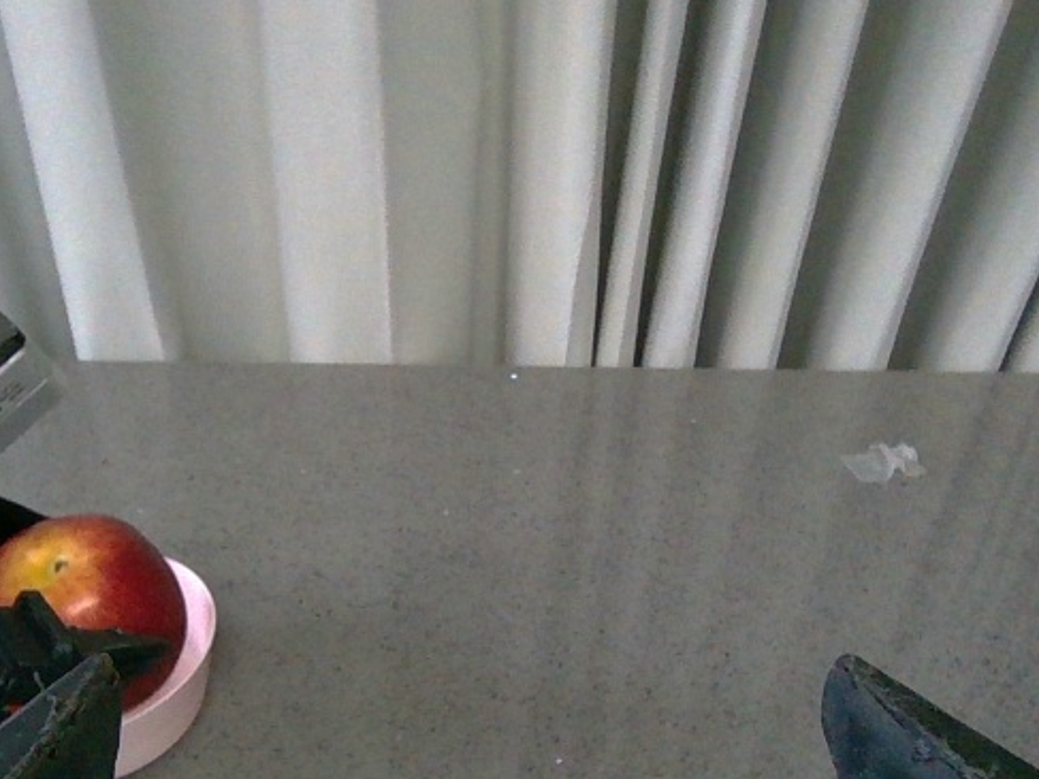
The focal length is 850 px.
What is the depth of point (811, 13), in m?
0.537
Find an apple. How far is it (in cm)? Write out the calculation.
Pixel: (94, 568)
Edges: (18, 536), (178, 654)
Span in the image = sqrt((178 - 18)^2 + (654 - 536)^2) = 199 px
Real span: about 7.5 cm
Distance from the camera = focal length * real span / span in the image = 850 * 7.5 / 199 = 32.0 cm
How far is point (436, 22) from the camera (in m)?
0.569
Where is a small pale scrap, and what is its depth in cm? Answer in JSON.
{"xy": [882, 462], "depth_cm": 57.2}
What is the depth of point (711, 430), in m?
0.610
